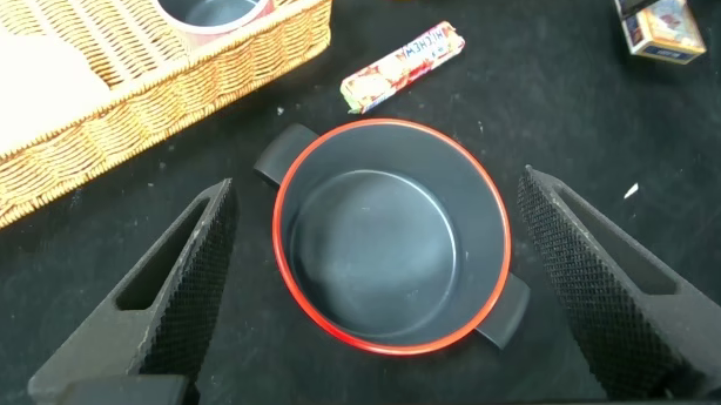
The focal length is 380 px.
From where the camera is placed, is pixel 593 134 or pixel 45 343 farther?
pixel 593 134

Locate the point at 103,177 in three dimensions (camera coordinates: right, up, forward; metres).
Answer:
(-0.191, 0.018, 0.274)

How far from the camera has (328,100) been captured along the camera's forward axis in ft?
1.07

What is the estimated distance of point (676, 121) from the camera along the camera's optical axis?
38.7 centimetres

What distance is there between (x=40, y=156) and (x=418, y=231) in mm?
259

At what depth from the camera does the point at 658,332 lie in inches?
2.78

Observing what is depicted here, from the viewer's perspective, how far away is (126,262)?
0.849ft

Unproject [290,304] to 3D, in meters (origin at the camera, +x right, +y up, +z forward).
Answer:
(-0.050, -0.072, 0.268)

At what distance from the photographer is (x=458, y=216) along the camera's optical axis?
28.9 centimetres

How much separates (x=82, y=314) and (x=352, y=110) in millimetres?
246

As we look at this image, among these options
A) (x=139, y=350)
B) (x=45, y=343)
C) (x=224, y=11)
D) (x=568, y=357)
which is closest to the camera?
(x=139, y=350)

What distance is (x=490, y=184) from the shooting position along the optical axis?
24.7 cm

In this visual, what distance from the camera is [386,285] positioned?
0.28 metres

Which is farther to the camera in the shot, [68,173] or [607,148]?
[607,148]

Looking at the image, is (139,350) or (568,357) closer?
(139,350)

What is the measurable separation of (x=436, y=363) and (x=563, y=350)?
100 mm

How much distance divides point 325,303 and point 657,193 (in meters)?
0.32

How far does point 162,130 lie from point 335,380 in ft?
0.73

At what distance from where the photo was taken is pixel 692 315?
73 millimetres

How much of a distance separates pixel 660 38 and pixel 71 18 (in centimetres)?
52.6

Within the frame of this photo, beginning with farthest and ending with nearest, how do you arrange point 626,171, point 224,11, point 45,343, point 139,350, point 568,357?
point 626,171 > point 224,11 > point 568,357 > point 45,343 > point 139,350

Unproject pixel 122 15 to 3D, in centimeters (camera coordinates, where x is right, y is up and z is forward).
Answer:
(-20.5, 16.1, 31.5)

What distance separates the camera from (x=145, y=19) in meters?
0.32
